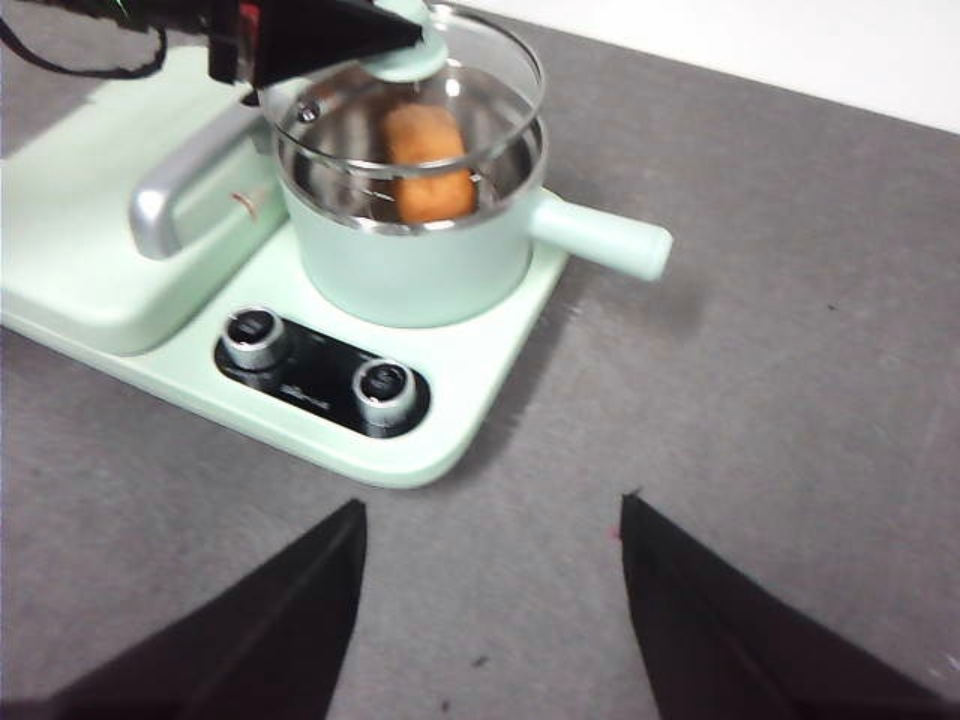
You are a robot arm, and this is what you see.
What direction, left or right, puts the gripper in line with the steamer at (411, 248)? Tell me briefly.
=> Left for the steamer at (411, 248).
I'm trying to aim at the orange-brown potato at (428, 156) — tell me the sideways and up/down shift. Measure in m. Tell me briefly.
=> 0.036 metres left and 0.040 metres up to line up with the orange-brown potato at (428, 156).
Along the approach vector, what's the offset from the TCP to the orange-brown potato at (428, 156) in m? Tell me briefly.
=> The orange-brown potato at (428, 156) is 0.295 metres ahead.
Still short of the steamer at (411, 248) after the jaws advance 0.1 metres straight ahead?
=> yep
